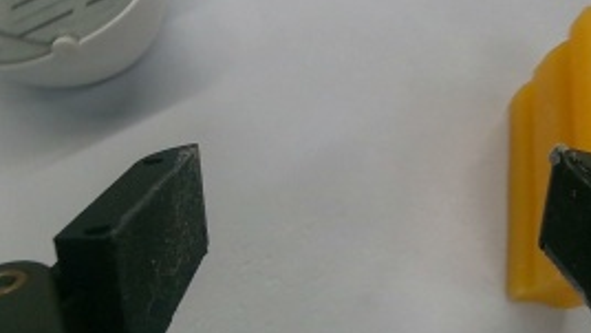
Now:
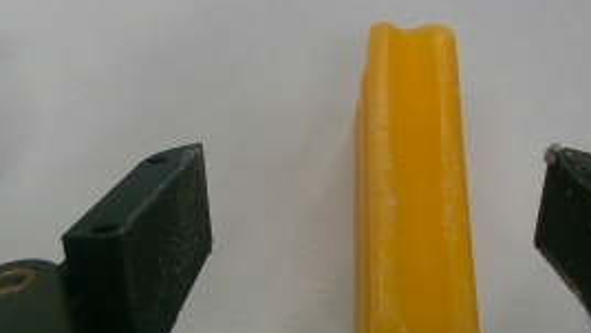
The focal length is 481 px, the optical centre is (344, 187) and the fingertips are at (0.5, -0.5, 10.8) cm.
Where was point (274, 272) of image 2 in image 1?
[436, 215]
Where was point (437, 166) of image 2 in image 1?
out of view
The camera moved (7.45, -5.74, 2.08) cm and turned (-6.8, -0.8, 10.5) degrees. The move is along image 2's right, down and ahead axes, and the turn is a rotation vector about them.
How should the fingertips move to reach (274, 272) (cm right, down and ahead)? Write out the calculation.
Match in image 1: (436, 215)
Lens distortion: small
With the camera's turn undone = (436, 215) rotated by (6.8, 0.8, -10.5) degrees = (442, 140)
Shift in x = 442 - 274 = 168 px
Pixels from centre = 442 - 344 = 98 px
Depth = (focal length * move right - pixels from centre * move ahead) / shift = (481 * 7.45 - 98 * 2.08) / 168 = (3583.45 - 203.84) / 168 = 3379.61 / 168 = 20.1 cm
Right of the camera = (x - centre x) * depth / focal length = (274 - 344) * 20.1 / 481 = -2.9 cm
Down from the camera = (y - centre y) * depth / focal length = (272 - 187) * 20.1 / 481 = 3.6 cm
Offset = (right, down, depth) - fingertips = (-2.9, 3.6, 20.1) - (0.5, -0.5, 10.8) = (-3.4, 4.1, 9.3) cm
Would closing now pinch that exact spot? no
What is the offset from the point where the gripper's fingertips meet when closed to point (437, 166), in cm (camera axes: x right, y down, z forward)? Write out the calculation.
Match in image 1: out of view, so can't triangulate
Depth by eye ≈ 14.7 cm
Right of the camera = (x - centre x) * depth / focal length = (437 - 344) * 14.7 / 481 = 2.8 cm
Down from the camera = (y - centre y) * depth / focal length = (166 - 187) * 14.7 / 481 = -0.6 cm
Offset = (right, down, depth) - fingertips = (2.8, -0.6, 14.7) - (0.5, -0.5, 10.8) = (2.3, -0.1, 3.9) cm
Would closing now pinch that exact spot? no
